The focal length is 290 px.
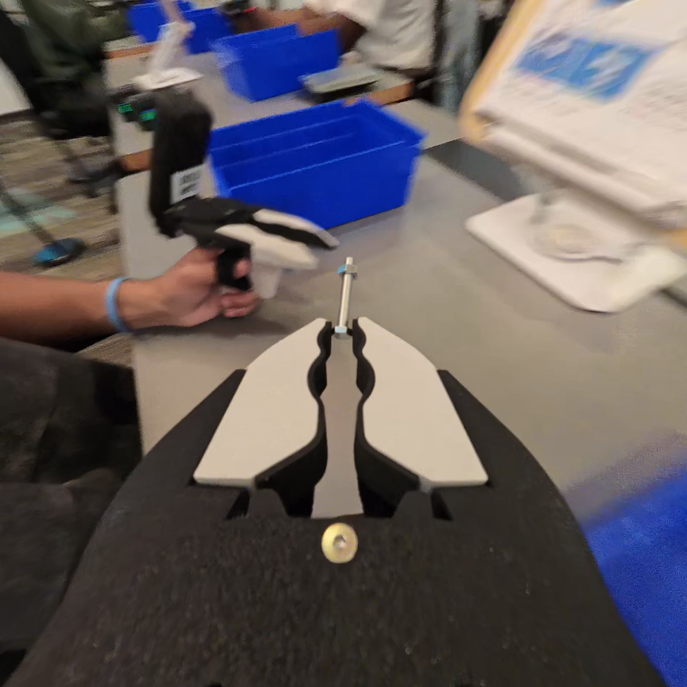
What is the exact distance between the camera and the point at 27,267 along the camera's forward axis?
5.451 feet

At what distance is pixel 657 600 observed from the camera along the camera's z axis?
0.192 m

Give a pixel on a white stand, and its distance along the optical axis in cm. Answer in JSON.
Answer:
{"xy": [580, 267], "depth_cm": 37.2}

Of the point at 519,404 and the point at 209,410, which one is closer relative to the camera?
the point at 209,410

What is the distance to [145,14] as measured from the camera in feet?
4.236

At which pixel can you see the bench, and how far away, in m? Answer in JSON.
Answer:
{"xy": [483, 371], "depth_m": 0.300}

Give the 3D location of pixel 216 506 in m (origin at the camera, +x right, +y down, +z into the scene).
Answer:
(-0.026, 0.033, 0.058)

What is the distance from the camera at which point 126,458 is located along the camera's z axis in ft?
1.036

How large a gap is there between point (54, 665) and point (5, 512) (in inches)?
10.60

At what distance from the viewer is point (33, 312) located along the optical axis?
33.1 cm

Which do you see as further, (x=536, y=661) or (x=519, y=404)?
(x=519, y=404)

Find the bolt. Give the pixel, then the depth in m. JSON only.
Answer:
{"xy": [345, 297], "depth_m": 0.142}

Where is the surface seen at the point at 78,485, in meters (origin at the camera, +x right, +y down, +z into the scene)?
(-0.239, 0.128, 0.260)

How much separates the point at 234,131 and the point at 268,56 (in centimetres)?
45.0

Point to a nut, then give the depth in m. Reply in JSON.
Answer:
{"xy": [349, 268], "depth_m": 0.144}

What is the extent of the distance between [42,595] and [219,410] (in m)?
0.262

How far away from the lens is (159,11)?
1300 millimetres

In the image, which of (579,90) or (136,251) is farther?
(136,251)

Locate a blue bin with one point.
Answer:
(316, 163)

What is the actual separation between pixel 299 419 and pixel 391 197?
466mm

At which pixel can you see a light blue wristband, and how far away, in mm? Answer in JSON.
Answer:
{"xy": [112, 305], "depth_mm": 323}

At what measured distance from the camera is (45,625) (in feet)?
0.662

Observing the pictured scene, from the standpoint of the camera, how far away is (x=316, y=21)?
95.1cm
